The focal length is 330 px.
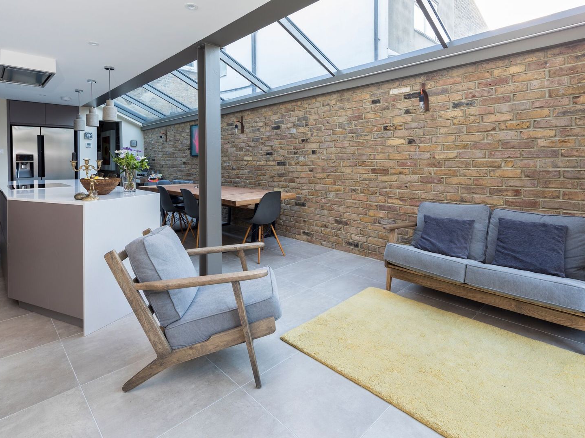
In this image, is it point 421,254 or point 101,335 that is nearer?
point 101,335

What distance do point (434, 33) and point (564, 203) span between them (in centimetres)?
202

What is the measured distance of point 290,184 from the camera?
17.4 feet

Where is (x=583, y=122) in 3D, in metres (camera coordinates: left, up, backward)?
(-2.38, 0.79, -2.79)

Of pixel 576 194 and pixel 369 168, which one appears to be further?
pixel 369 168

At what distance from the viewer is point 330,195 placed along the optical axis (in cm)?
476

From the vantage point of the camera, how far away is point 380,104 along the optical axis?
408 centimetres

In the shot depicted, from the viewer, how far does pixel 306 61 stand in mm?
4600

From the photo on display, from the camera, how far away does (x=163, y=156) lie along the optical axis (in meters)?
8.44

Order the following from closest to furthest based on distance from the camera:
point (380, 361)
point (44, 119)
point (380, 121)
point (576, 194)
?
point (380, 361) < point (576, 194) < point (380, 121) < point (44, 119)

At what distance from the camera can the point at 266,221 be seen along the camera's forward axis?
431 centimetres

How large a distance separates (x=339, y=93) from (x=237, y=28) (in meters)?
1.98

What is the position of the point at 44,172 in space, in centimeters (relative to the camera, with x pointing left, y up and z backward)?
(472, 88, -622)

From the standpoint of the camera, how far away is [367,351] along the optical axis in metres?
2.18

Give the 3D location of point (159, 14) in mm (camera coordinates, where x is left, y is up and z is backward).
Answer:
(1062, 1629, -2623)

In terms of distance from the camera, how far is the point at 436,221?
327 cm

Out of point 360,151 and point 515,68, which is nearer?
point 515,68

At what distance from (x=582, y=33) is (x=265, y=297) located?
3.23 meters

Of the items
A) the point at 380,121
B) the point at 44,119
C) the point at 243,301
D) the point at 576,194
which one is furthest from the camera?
the point at 44,119

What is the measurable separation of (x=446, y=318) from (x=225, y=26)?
3.04m

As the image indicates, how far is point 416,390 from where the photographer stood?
1.81 m

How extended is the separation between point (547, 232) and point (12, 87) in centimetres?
696

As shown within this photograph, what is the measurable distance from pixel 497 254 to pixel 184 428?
266 cm
